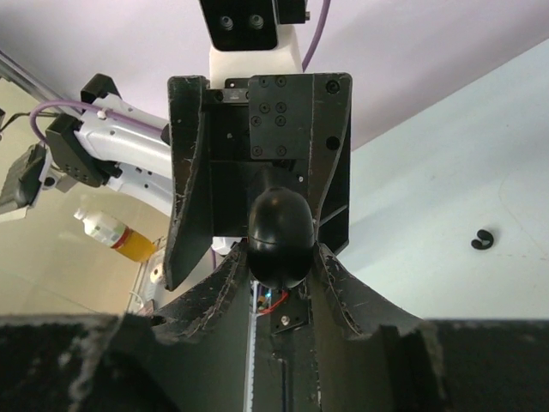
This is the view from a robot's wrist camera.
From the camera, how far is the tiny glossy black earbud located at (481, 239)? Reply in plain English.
In this image, the depth of the tiny glossy black earbud located at (481, 239) is roughly 463 mm.
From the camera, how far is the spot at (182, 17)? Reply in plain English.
In this image, the depth of the spot at (182, 17) is roughly 645 mm.
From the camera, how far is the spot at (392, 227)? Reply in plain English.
In this image, the depth of the spot at (392, 227) is roughly 573 mm.
